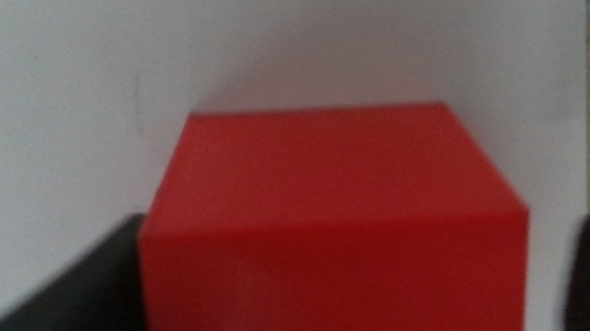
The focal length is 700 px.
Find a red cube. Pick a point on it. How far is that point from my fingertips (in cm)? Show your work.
Where the fingertips would meet: pixel (367, 271), depth ≈ 11.9 cm
Red cube: pixel (332, 234), depth ≈ 9.4 cm
Ahead = object depth - fingertip depth = 9.4 - 11.9 = -2.5 cm
Right of the fingertips ≈ -0.6 cm
Down from the fingertips ≈ -1.2 cm
Total distance = sqrt(ahead^2 + right^2 + down^2) = sqrt((-2.5)^2 + (-0.6)^2 + (-1.2)^2) = 2.8 cm
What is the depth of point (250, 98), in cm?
14.4
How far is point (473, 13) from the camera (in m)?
0.14
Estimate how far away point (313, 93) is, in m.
0.14
